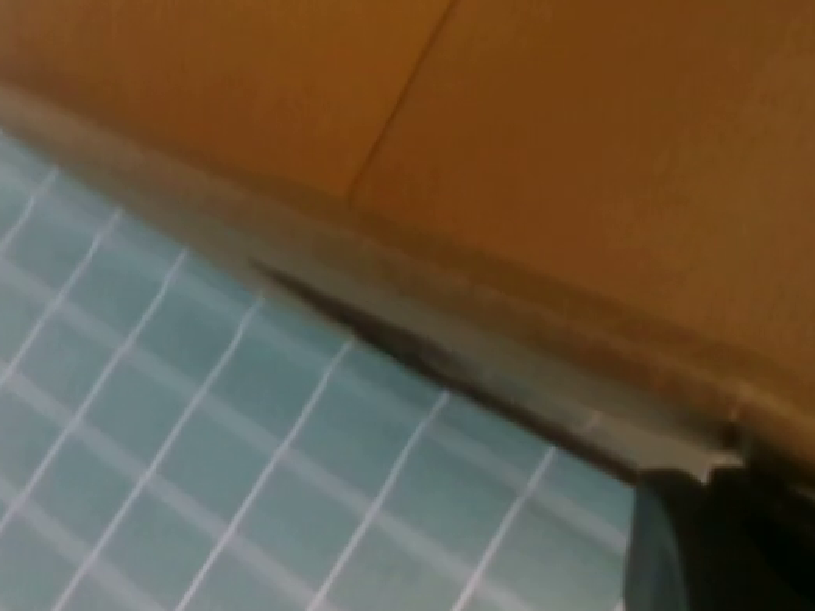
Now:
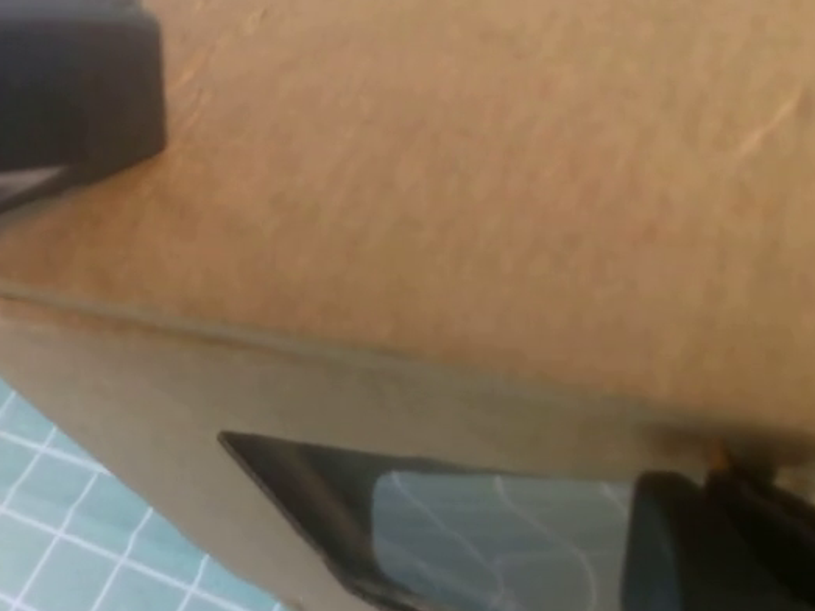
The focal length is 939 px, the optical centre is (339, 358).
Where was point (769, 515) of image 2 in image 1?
on the gripper
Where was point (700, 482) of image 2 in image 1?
on the gripper
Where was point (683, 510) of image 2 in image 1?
on the gripper
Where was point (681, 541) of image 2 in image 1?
on the gripper
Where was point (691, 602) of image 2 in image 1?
on the gripper
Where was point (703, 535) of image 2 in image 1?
on the gripper
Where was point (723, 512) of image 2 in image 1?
on the gripper
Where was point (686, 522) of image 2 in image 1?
on the gripper
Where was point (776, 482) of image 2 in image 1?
on the gripper
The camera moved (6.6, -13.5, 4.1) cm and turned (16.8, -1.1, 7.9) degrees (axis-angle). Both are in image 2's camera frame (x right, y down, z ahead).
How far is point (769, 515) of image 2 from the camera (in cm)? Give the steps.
Match in image 1: it moves with the camera, so can't triangulate
Depth by eye ≈ 9.5 cm
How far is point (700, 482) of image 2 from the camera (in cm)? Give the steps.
Match in image 1: it moves with the camera, so can't triangulate
Depth by eye ≈ 11.0 cm
